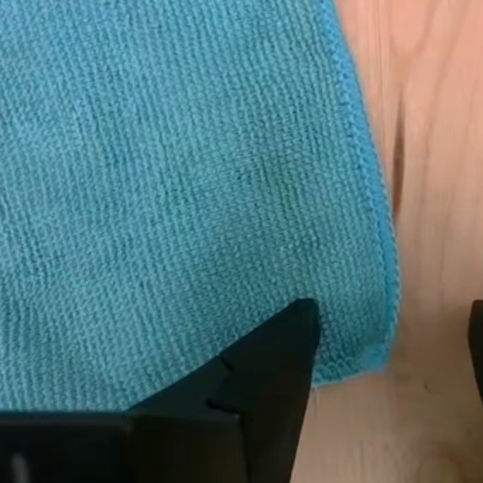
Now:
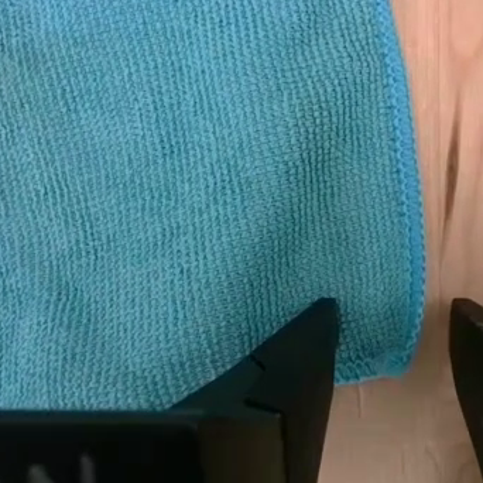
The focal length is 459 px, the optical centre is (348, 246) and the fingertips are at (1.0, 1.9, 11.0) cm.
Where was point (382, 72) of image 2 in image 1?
[331, 70]
